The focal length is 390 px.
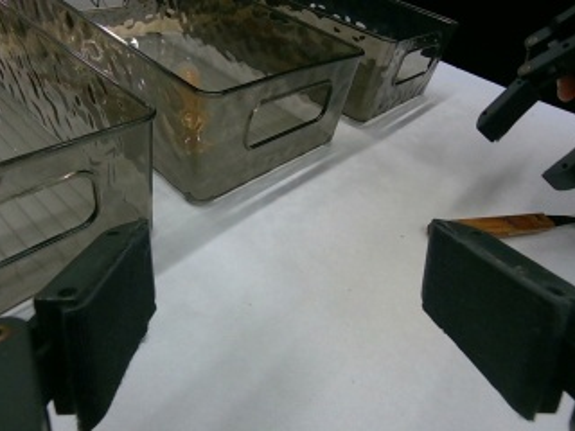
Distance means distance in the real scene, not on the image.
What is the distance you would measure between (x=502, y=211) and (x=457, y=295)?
0.836 ft

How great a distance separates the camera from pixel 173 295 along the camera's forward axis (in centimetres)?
19.1

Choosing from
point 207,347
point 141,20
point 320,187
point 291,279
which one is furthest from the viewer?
point 141,20

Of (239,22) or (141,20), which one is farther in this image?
(141,20)

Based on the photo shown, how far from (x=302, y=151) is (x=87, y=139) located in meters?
0.181

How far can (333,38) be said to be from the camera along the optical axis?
29.8 centimetres

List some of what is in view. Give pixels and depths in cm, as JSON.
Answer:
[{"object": "fork", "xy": [507, 223], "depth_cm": 27.9}]

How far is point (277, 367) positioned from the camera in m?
0.177

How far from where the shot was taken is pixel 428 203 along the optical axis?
0.976 ft

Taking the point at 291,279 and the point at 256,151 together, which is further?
the point at 256,151

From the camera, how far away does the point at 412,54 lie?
1.189 ft

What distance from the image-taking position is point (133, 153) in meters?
0.169

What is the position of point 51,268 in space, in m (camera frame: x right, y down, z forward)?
(-0.106, 0.024, 0.168)

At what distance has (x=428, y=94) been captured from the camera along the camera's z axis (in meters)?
0.461

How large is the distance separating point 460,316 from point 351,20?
468 millimetres

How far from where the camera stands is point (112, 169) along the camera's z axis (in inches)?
6.43

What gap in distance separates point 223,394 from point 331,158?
8.04 inches

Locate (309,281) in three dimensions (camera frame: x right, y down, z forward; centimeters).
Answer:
(1.2, 3.6, 21.8)
